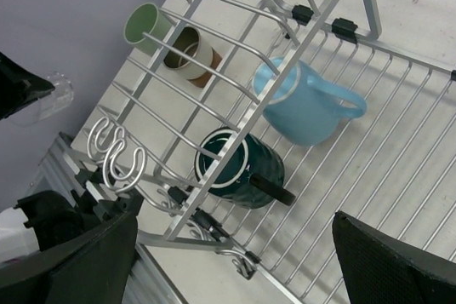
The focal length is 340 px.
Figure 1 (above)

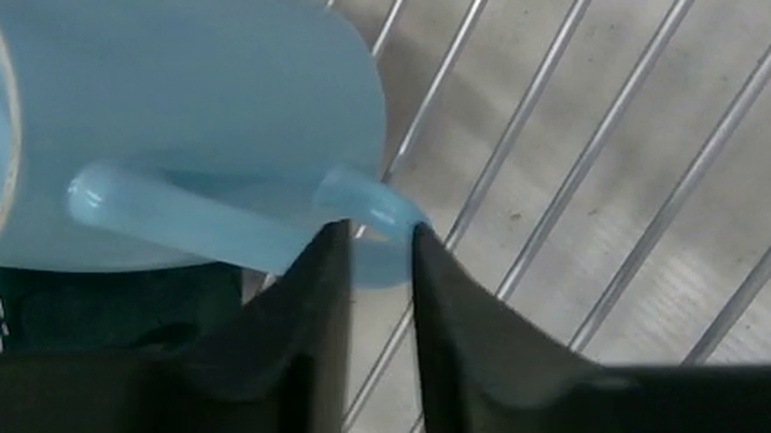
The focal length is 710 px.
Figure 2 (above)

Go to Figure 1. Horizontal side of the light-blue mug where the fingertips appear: left
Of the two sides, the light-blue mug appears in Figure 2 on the left.
